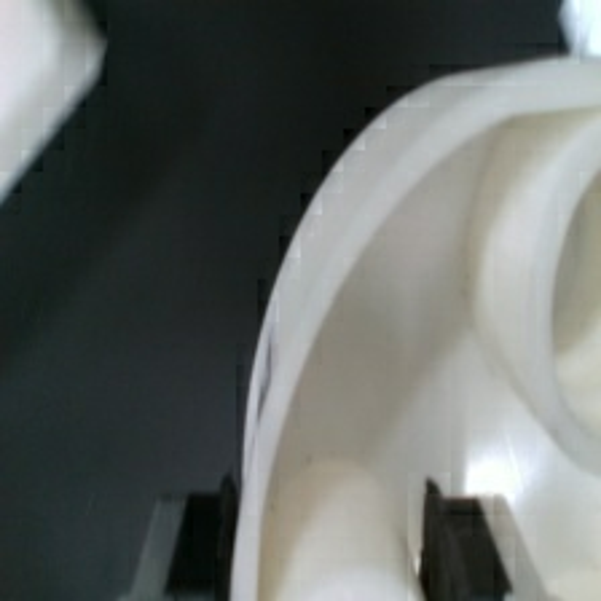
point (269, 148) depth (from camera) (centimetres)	16.0
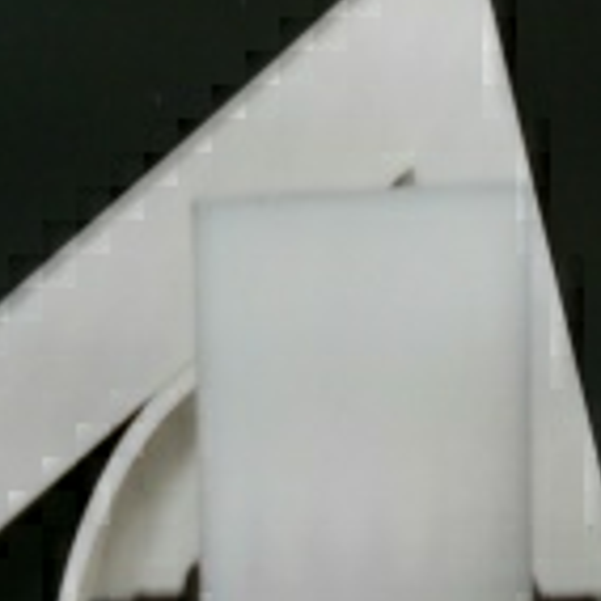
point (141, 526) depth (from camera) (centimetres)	15.8
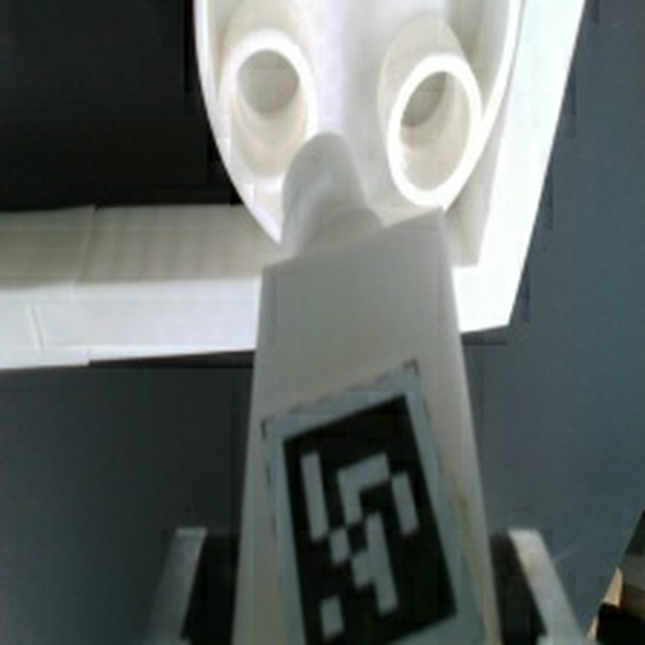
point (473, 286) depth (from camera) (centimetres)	18.5
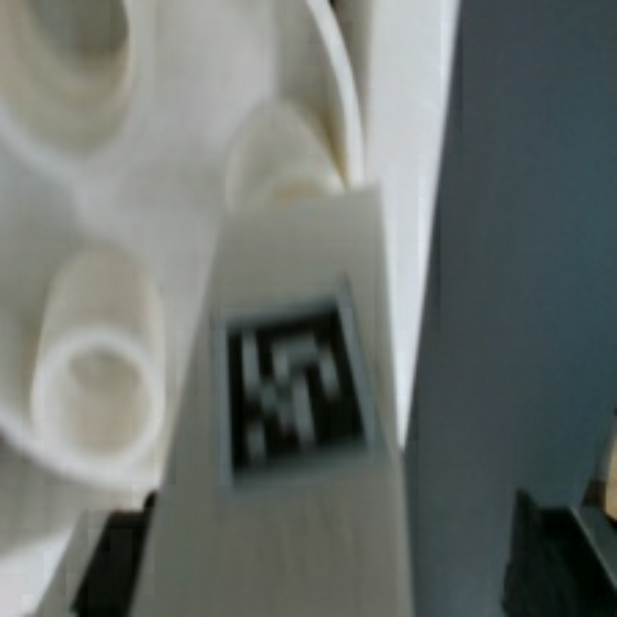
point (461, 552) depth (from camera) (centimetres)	27.4
